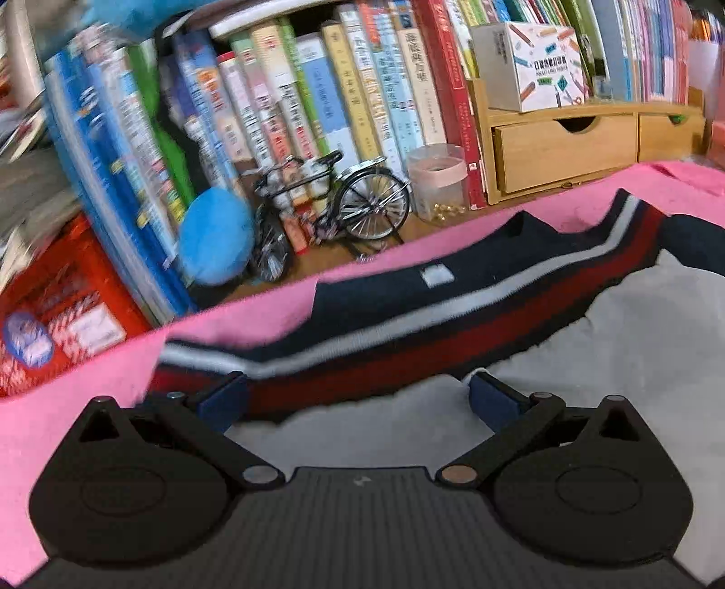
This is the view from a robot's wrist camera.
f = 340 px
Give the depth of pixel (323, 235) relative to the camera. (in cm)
29.4 centimeters
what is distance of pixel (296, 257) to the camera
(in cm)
30.4 centimeters
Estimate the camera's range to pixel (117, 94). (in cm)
18.1 centimeters
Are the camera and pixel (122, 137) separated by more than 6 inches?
Yes
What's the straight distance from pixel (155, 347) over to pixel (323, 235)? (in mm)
180 millimeters
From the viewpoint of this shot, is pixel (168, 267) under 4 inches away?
No
